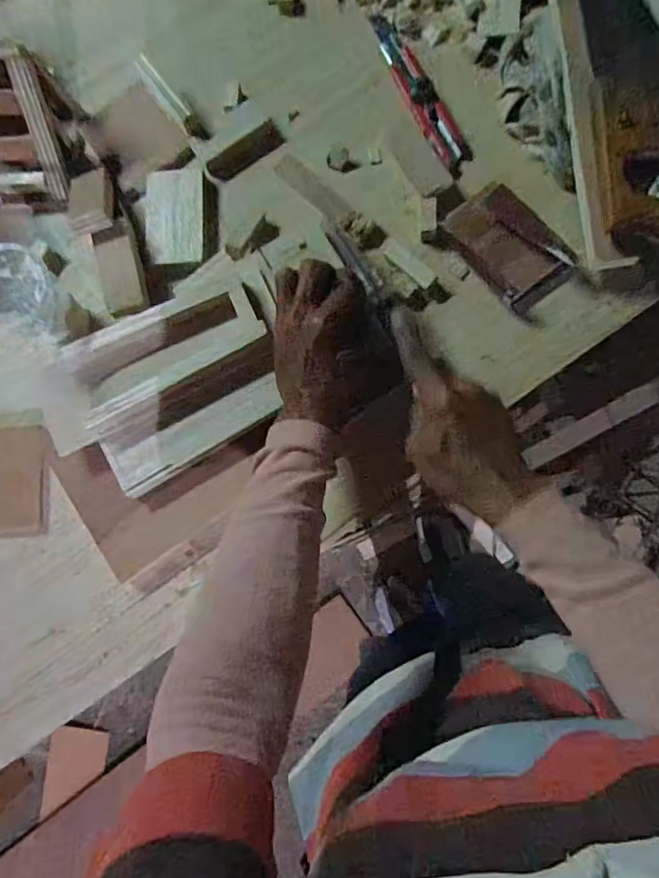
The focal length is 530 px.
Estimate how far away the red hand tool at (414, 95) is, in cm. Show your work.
Edge pixels: (369, 15), (461, 172)
Physical size across the view ≈ 17.5 cm
Size in pixels = √((461 - 369)² + (172 - 15)²) = 182 px
Depth = focal length × physical size / size in pixels = 530 × 17.5 / 182 = 51.0 cm
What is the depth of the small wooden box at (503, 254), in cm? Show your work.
Edge pixels: (462, 202), (552, 292)
Physical size across the view ≈ 11.3 cm
Size in pixels = √((552 - 462)² + (292 - 202)²) = 127 px
Depth = focal length × physical size / size in pixels = 530 × 11.3 / 127 = 47.2 cm
